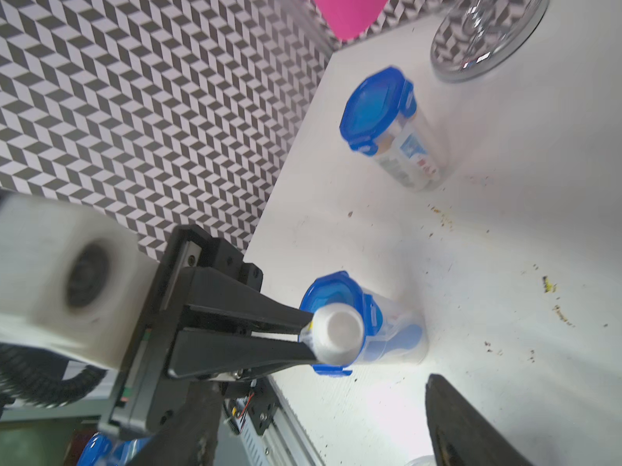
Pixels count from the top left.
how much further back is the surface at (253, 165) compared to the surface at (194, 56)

13.9 centimeters.

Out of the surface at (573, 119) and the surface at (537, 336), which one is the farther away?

The surface at (573, 119).

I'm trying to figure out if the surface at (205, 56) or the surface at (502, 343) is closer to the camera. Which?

The surface at (502, 343).

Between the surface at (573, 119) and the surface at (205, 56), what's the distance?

64.7 centimeters.

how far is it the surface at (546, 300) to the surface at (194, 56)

71.5 centimeters.

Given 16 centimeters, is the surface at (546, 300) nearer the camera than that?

No.

